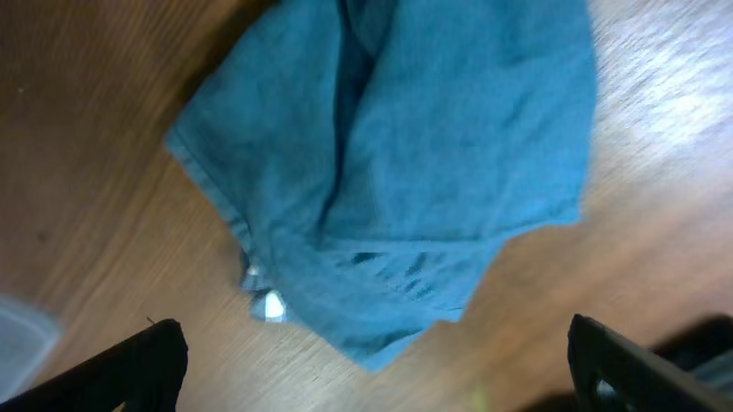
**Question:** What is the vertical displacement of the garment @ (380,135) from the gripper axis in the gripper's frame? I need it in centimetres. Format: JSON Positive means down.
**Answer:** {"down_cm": -3.5}

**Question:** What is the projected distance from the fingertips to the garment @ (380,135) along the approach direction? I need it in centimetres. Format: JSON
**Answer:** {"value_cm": 7.1}

